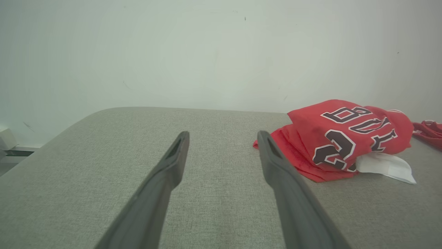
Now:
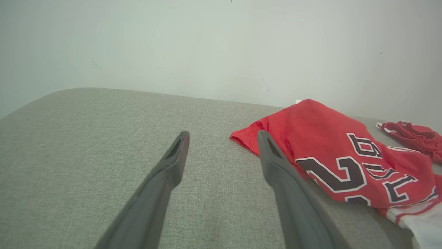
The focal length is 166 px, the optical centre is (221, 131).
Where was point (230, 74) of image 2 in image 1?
[247, 85]
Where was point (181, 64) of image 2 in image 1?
[201, 80]
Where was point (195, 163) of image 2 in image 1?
[225, 169]
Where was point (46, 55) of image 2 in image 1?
[84, 81]
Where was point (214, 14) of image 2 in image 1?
[230, 33]
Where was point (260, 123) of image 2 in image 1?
[280, 130]
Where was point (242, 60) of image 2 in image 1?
[258, 72]
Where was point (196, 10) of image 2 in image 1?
[213, 31]
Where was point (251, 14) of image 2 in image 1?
[264, 29]
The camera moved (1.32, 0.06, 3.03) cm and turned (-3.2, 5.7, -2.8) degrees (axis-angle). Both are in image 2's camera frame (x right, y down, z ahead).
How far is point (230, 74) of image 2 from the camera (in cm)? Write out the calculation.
Same point in image 1: (247, 85)
Lens distortion: small
With the camera's turn undone = (247, 85) rotated by (3.2, -5.7, 2.8) degrees = (233, 76)
Shift in x = 233 - 230 = 3 px, too small to triangulate
Estimated depth ≈ 57.1 cm
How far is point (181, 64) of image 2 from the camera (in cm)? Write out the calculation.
Same point in image 1: (201, 80)
Lens distortion: small
With the camera's turn undone = (201, 80) rotated by (3.2, -5.7, 2.8) degrees = (186, 67)
Shift in x = 186 - 181 = 5 px, too small to triangulate
Estimated depth ≈ 53.9 cm
